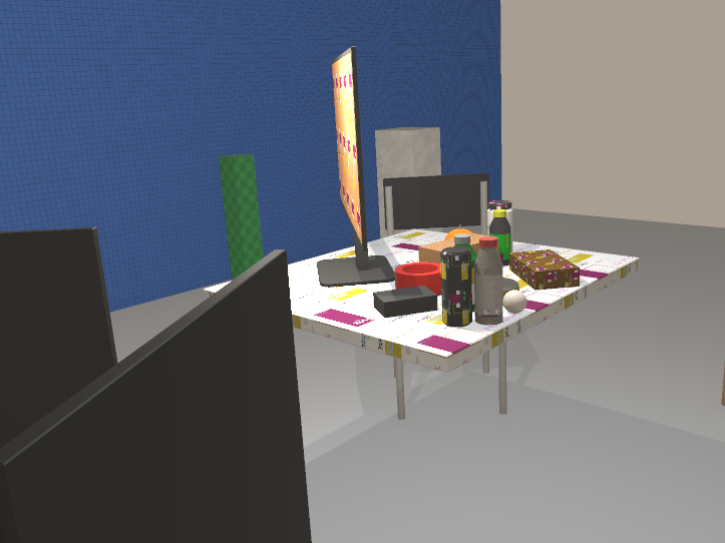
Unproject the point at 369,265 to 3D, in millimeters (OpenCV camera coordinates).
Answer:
(17, -13, 1609)

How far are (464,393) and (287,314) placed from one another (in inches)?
82.86

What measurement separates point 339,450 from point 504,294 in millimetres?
1285

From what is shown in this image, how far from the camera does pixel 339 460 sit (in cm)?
232.4

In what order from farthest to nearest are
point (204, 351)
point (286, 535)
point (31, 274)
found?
point (31, 274)
point (286, 535)
point (204, 351)

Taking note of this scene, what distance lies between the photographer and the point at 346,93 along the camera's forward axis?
136.6 cm

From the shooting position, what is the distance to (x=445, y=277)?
118.4 centimetres

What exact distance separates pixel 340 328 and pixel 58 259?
487 mm

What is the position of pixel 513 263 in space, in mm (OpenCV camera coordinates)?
(332, -16, 1507)

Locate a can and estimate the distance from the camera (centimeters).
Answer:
(456,286), 117.8 centimeters

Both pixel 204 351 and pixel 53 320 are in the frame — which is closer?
pixel 204 351

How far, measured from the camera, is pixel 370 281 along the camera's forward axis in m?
1.494

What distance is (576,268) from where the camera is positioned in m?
1.380

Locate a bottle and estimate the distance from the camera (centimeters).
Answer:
[488,284], 118.3 centimeters

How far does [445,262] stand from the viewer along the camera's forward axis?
117.7 centimetres

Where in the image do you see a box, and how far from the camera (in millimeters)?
[545, 269], 1377 millimeters

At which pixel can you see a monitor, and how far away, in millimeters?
[351, 184], 1428 millimeters

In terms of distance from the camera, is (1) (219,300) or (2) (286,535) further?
(2) (286,535)

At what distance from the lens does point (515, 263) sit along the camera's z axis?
149.2 centimetres

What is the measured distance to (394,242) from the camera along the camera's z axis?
6.148 feet

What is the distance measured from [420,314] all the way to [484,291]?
0.147m
